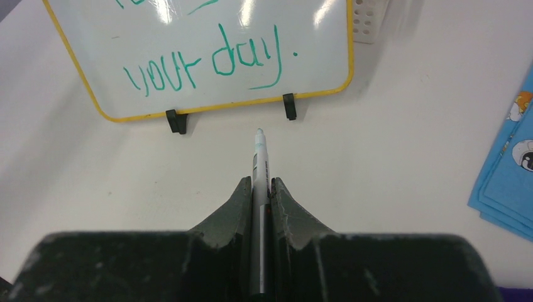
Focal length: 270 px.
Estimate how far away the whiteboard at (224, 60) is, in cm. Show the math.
Actual size ≈ 35.2 cm
Endpoints: (73, 60), (352, 60)
Size in the image = 352 - 73 = 279 px
Depth = focal length × actual size / size in the image = 270 × 35.2 / 279 = 34.1 cm
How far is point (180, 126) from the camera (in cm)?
36.8
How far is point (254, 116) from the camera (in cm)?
37.5
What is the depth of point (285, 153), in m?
0.343
